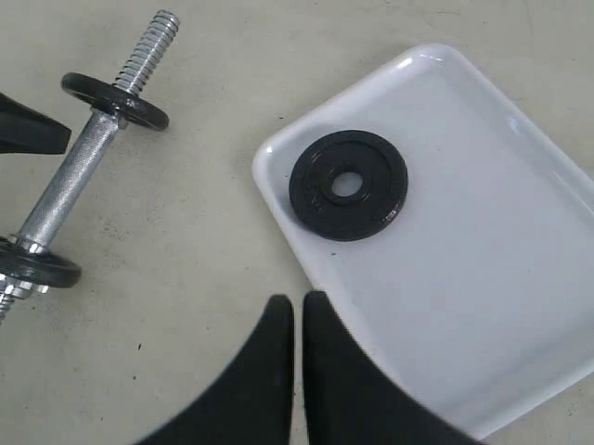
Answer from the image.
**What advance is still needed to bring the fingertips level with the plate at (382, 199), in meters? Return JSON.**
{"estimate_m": 0.215}

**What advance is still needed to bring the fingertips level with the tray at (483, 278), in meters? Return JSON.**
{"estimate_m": 0.170}

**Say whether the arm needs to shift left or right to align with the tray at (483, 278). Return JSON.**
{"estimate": "right"}

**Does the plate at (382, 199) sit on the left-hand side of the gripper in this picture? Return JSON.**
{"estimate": false}

